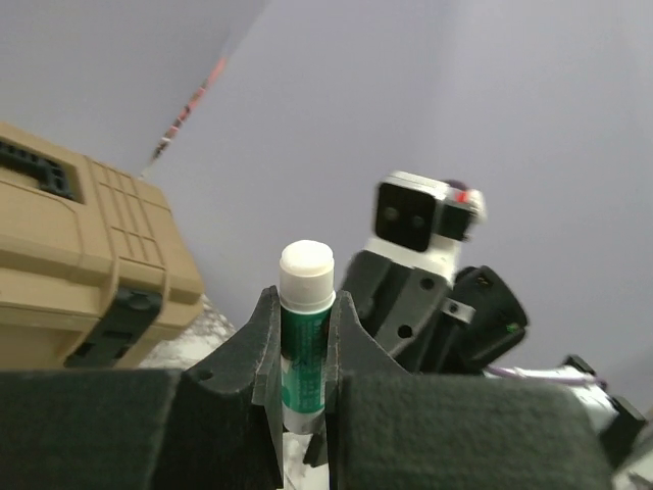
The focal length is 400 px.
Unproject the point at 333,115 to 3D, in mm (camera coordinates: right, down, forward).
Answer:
(6, -263, 783)

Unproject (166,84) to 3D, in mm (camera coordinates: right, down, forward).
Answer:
(-320, -325, 778)

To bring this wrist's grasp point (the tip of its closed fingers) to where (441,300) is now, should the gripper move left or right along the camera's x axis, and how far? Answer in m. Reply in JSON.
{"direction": "right", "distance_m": 0.067}

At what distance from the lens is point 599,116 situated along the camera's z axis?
0.649m

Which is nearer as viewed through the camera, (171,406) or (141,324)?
(171,406)

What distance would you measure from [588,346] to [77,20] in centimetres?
95.3

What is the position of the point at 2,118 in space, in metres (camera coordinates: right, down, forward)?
(-0.484, -0.193, 0.584)

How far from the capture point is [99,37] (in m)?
0.606

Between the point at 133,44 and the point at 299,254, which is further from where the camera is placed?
the point at 133,44

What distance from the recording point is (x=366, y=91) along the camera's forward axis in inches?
29.84

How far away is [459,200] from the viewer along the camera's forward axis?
237mm

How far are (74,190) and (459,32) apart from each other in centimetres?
65.7

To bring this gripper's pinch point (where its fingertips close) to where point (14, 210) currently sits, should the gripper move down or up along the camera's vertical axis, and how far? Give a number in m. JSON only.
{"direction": "up", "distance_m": 0.052}

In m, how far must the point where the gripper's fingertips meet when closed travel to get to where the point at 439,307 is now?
0.094

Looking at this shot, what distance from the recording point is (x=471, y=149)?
71.2 centimetres

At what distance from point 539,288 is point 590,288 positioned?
0.080 metres

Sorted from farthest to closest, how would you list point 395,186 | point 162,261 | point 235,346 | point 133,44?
point 133,44, point 162,261, point 395,186, point 235,346

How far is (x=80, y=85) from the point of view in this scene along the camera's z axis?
2.098ft

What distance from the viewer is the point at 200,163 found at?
0.881 m

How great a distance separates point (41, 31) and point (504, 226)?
767 mm

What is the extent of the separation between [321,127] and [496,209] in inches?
14.39

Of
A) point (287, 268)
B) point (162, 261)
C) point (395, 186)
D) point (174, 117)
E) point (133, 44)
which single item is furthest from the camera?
point (174, 117)

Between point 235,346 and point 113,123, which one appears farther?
point 113,123

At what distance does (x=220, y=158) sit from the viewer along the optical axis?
0.865 m

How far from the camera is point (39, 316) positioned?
13.23 inches

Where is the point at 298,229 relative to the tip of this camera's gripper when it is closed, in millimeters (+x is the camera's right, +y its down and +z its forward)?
(-58, -62, 675)

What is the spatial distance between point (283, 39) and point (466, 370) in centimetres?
74.9
